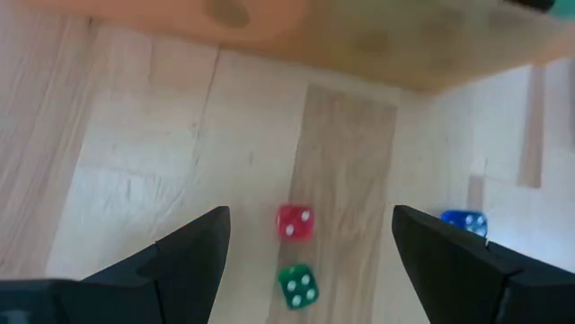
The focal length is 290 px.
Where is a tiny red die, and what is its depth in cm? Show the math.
Location: (296, 216)
Edges: (277, 222), (314, 222)
Apparent size = 314 - 277 = 37 px
Physical size ~ 1.5 cm
Distance = focal length * physical size / apparent size = 290 * 1.5 / 37 = 11.8 cm
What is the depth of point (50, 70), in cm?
11.8
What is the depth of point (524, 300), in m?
0.056
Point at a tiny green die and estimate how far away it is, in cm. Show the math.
Location: (298, 283)
Edges: (283, 291), (315, 280)
Apparent size = sqrt((315 - 283)**2 + (291 - 280)**2) = 34 px
Physical size ~ 1.3 cm
Distance = focal length * physical size / apparent size = 290 * 1.3 / 34 = 11.1 cm
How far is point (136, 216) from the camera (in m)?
0.117
